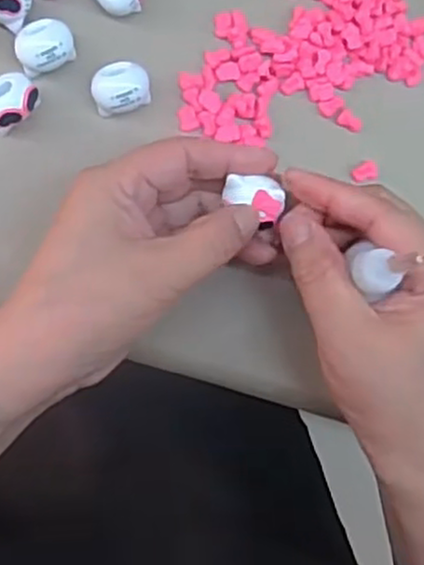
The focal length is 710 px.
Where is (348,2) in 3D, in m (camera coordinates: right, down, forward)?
(0.065, -0.135, 0.335)

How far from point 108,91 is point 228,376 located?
144 millimetres

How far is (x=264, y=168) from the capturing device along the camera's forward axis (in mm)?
293

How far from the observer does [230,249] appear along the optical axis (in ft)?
0.905

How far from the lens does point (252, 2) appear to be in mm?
333

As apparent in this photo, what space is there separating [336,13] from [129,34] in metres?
0.100

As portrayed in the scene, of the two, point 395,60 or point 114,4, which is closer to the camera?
point 114,4

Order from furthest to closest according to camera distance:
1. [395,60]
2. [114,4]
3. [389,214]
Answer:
[395,60] > [114,4] > [389,214]

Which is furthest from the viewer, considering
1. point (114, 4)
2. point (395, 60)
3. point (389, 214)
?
point (395, 60)

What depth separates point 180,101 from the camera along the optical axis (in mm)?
325

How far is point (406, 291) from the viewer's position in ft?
0.906

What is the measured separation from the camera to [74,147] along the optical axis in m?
0.321

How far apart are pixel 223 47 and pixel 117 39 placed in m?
0.050

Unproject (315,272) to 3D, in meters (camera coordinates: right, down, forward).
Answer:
(0.039, -0.005, 0.276)

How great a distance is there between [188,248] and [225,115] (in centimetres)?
8.9

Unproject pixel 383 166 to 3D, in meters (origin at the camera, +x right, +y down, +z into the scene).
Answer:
(0.081, -0.056, 0.342)

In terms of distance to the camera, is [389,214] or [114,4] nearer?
[389,214]

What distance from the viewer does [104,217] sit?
265mm

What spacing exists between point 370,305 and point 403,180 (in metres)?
0.090

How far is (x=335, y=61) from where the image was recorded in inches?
13.23

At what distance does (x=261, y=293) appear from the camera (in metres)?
0.328

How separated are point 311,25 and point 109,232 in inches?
5.92
